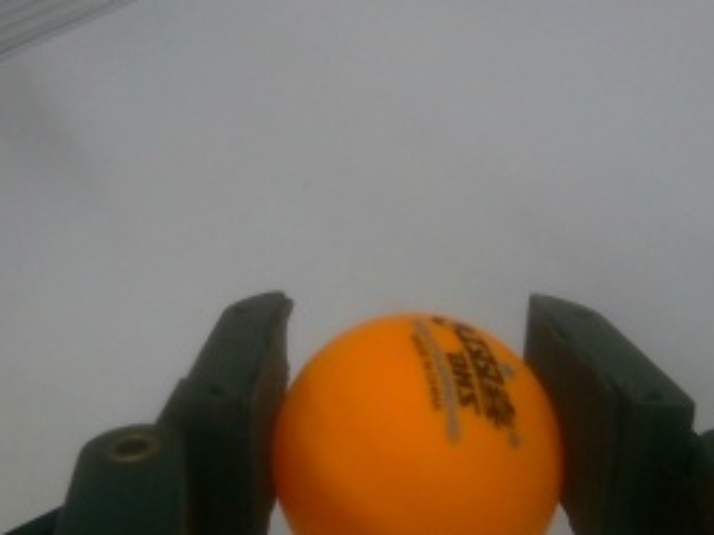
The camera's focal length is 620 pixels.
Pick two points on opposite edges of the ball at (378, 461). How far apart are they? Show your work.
Physical span: about 3.4 cm
Endpoints: (274, 461), (561, 461)
Span in the image = 561 - 274 = 287 px
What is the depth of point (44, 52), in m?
0.26
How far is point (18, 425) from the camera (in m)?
0.17
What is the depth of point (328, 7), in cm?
26.2
